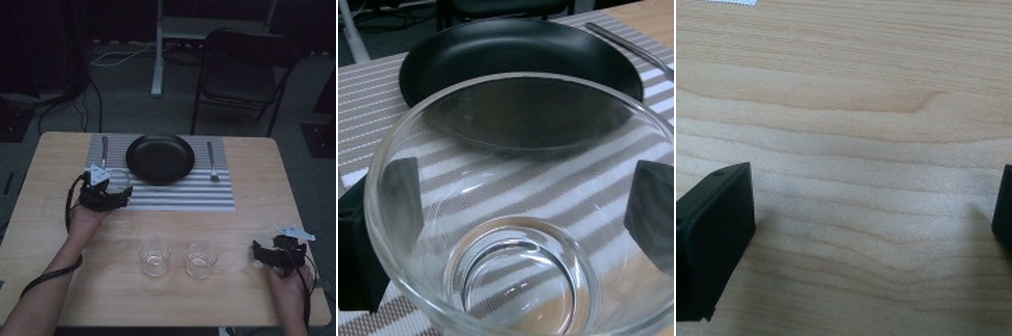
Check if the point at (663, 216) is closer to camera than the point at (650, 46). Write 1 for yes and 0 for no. 1
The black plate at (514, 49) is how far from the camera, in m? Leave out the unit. 0.327
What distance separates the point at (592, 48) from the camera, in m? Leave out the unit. 0.314
